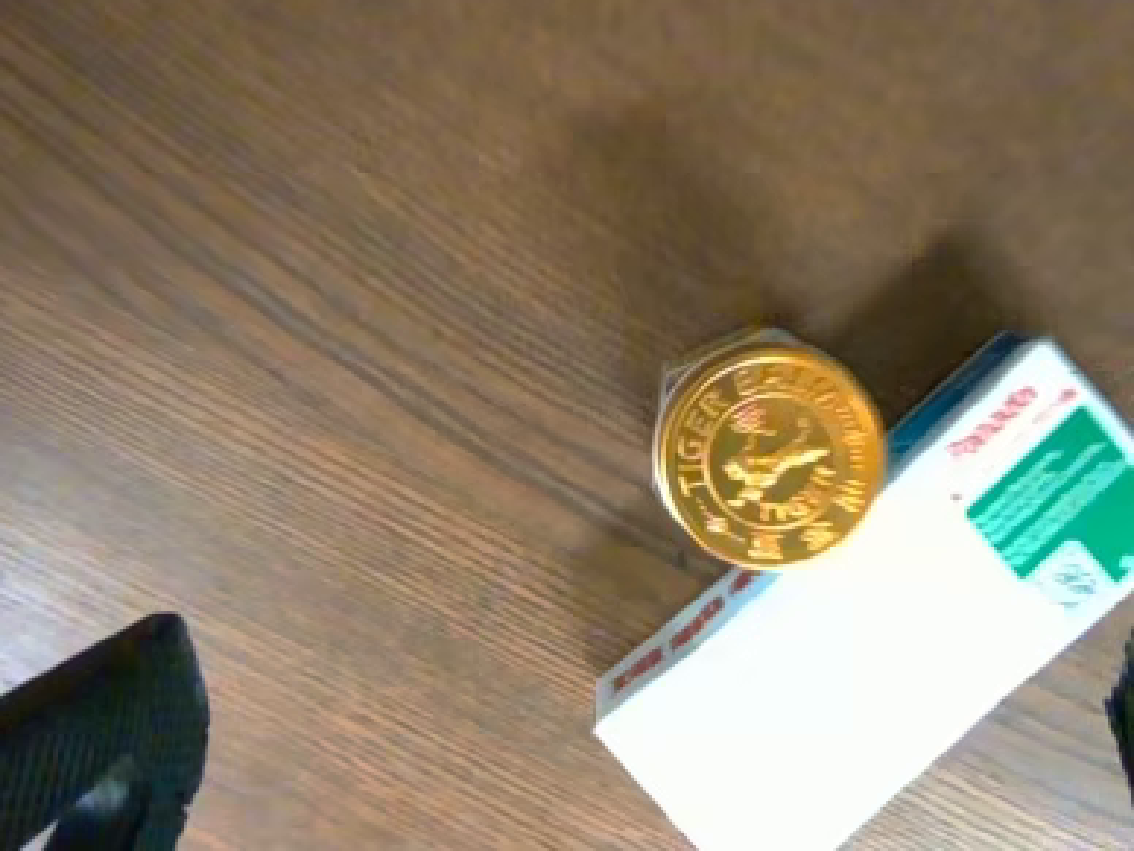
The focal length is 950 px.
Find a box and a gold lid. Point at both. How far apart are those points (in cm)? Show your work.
Box: pixel (831, 665), depth: about 18.8 cm
Gold lid: pixel (767, 437), depth: about 16.5 cm
Difference in the image plane: about 5.1 cm
Depth difference = 18.8 - 16.5 = 2.3 cm
Distance = sqrt(difference in the image plane^2 + depth difference^2) = sqrt(5.1^2 + 2.3^2) = 5.6 cm
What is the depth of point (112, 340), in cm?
21.3
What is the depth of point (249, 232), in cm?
21.4
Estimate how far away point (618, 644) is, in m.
0.216
